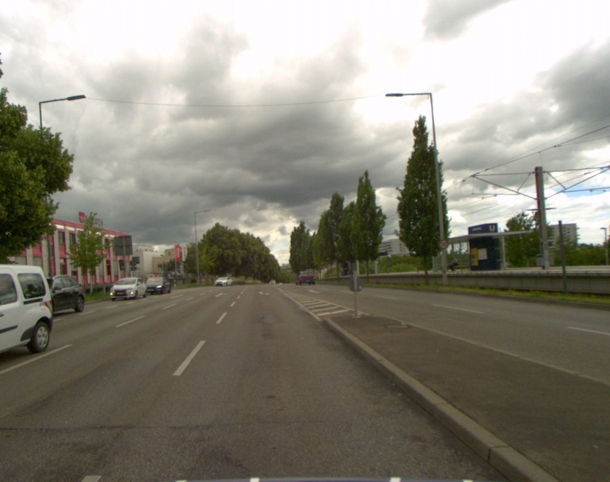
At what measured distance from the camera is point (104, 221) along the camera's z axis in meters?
52.9

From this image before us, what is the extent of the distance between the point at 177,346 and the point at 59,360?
93.3 inches

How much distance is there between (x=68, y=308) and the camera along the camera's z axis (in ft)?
52.8

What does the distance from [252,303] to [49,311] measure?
12.3 metres

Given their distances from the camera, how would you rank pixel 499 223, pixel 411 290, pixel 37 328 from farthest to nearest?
pixel 499 223, pixel 411 290, pixel 37 328

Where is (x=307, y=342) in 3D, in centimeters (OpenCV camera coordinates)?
(2, 226, 920)

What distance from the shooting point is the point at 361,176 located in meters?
38.6

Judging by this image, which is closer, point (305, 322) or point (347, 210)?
point (305, 322)

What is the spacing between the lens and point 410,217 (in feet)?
88.4

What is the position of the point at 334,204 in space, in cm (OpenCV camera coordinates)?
(305, -401, 4857)

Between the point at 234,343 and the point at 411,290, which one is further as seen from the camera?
the point at 411,290

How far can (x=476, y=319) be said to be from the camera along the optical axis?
12.4 m

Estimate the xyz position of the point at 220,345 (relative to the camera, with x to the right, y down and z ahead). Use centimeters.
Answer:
(-191, 233, 900)

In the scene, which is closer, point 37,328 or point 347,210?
point 37,328

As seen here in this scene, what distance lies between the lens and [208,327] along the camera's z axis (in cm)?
1172

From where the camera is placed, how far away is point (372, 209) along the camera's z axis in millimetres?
37384

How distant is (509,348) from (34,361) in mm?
9220

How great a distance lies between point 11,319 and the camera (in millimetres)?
6748

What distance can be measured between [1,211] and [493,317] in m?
16.5

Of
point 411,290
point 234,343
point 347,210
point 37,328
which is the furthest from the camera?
point 347,210

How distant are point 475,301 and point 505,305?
1.72 meters

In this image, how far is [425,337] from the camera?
8868 millimetres

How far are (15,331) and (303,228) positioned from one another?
229 ft
